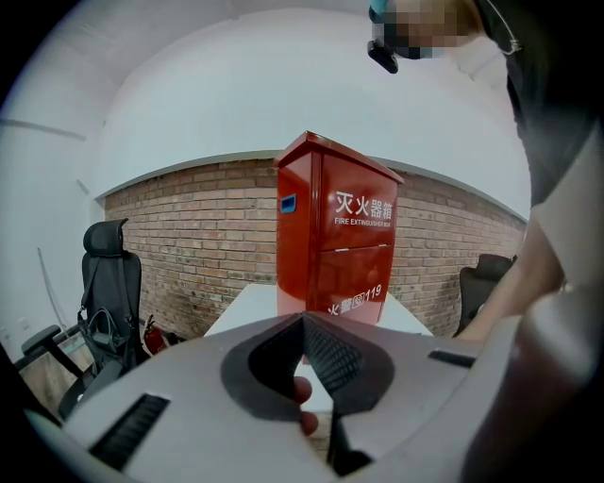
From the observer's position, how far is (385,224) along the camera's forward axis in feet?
1.209

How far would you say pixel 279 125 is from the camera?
1.772 feet

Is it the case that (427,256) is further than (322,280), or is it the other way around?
(427,256)

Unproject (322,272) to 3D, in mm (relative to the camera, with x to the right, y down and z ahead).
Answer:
(42, 59, 280)

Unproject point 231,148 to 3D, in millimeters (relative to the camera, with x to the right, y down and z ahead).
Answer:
(-327, -444, 562)

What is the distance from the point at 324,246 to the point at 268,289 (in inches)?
22.78

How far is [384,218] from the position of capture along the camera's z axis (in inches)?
14.22

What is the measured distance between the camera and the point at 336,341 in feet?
0.231

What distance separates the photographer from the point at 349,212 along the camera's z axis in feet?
0.961

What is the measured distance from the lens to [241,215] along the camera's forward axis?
29.52 inches

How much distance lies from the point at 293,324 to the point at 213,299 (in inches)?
39.35

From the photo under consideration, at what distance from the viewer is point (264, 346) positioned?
66mm

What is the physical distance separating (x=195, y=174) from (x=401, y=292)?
1.507 meters

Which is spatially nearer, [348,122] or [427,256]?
[348,122]

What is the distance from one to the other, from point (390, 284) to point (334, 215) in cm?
76.7

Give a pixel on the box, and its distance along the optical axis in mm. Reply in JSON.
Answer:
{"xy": [335, 237], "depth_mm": 284}

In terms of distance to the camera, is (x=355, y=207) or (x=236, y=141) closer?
(x=355, y=207)

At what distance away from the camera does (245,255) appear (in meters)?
0.782
